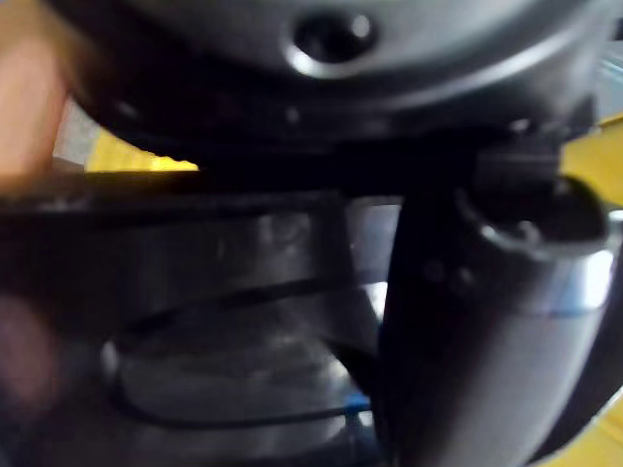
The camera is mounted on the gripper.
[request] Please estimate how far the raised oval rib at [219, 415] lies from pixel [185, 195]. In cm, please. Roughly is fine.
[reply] 10
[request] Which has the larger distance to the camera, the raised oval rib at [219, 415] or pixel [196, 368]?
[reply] pixel [196, 368]
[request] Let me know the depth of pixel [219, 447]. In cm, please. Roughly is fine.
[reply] 12
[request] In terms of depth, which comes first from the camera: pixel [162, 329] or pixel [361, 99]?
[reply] pixel [361, 99]
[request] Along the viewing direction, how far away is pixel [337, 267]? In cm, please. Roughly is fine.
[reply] 10
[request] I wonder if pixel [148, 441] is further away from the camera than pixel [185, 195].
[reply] yes
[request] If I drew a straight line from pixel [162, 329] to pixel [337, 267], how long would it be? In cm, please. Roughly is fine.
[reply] 9
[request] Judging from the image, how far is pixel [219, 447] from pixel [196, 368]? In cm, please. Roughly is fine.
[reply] 3
